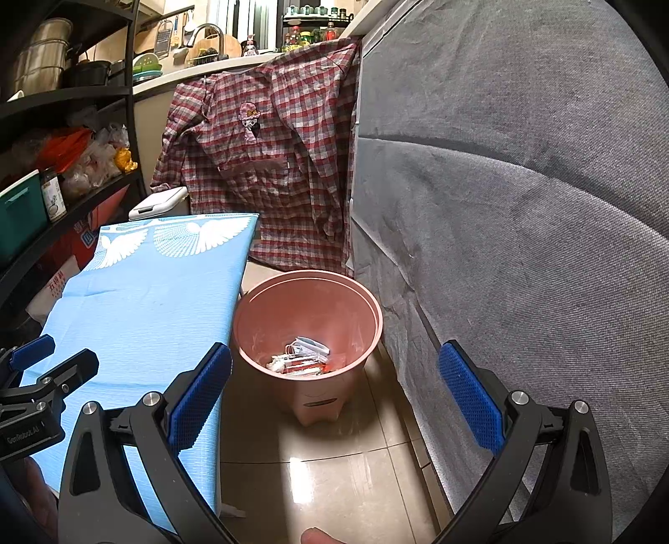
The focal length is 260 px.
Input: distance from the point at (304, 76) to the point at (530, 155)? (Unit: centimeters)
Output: 63.4 cm
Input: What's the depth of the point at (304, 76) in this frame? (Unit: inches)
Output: 20.5 in
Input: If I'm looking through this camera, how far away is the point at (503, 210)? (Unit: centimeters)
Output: 15.2 cm
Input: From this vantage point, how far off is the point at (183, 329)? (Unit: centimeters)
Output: 30.6 cm
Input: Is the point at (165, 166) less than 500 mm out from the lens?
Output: no
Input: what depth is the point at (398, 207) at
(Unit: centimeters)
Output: 35.2 cm
